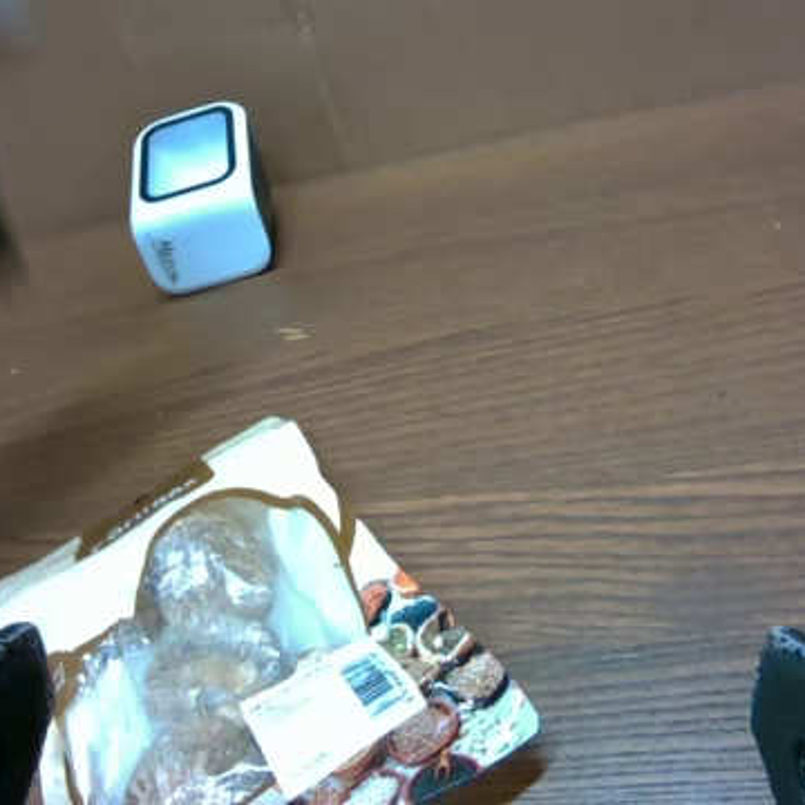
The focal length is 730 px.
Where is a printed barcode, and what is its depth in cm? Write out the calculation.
Pixel: (376, 689)
Edges: (357, 659), (388, 706)
Size in pixels = √((388 - 357)² + (706 - 659)²) = 56 px
Physical size ≈ 1.8 cm
Distance = focal length × physical size / size in pixels = 730 × 1.8 / 56 = 23.5 cm
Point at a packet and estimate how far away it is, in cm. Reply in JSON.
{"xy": [273, 680], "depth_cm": 23.7}
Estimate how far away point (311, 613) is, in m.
0.263
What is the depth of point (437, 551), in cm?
29.6
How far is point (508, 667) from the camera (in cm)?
25.2
